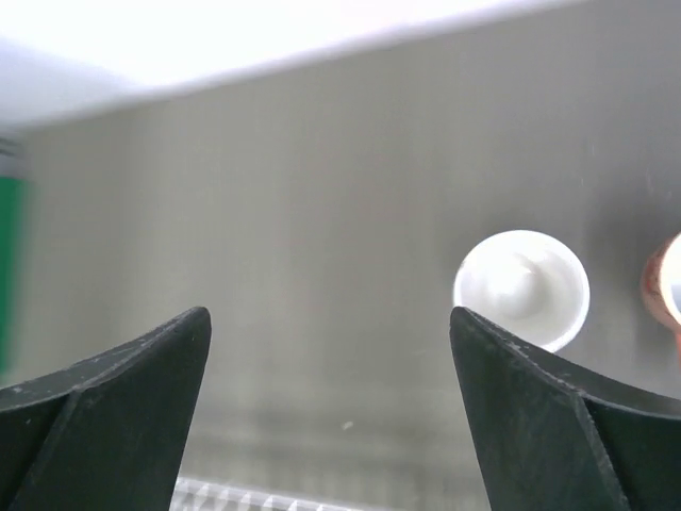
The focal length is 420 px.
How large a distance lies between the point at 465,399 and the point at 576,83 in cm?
35.9

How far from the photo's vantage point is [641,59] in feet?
1.163

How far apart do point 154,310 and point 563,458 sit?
532mm

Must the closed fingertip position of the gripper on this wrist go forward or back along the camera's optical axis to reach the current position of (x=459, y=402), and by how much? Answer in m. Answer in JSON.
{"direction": "forward", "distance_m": 0.230}

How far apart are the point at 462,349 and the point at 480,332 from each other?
1.7 centimetres

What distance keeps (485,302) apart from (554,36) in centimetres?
25.6

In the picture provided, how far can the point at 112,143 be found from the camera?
0.596 m

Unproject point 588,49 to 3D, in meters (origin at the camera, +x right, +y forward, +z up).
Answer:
(0.224, 0.371, 0.189)

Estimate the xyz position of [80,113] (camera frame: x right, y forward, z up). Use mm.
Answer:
(-398, 630, 223)

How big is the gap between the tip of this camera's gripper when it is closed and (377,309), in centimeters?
27.4

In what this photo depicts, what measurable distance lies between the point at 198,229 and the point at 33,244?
32.3 centimetres

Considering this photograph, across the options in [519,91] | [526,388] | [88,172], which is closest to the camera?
[526,388]

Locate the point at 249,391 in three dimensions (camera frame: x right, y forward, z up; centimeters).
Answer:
(-10.1, 46.3, -14.7)

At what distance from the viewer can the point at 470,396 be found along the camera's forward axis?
127 millimetres

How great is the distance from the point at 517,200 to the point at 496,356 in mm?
309

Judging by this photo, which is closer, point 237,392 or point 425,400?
point 425,400

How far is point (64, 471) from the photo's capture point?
6.8 cm

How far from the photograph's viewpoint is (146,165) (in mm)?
564

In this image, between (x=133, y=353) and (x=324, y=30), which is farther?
(x=324, y=30)

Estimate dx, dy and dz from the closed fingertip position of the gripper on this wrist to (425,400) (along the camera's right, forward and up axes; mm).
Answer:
(83, 242, -113)

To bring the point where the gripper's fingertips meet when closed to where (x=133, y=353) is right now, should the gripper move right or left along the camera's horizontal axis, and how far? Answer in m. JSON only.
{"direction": "left", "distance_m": 0.045}

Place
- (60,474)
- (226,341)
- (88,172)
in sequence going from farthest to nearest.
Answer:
(88,172), (226,341), (60,474)

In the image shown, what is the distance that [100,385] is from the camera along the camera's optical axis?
0.079 metres

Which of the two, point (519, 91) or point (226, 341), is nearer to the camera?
point (519, 91)

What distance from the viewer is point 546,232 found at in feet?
1.207

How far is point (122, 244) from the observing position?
1.852ft

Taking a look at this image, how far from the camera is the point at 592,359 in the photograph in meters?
0.343
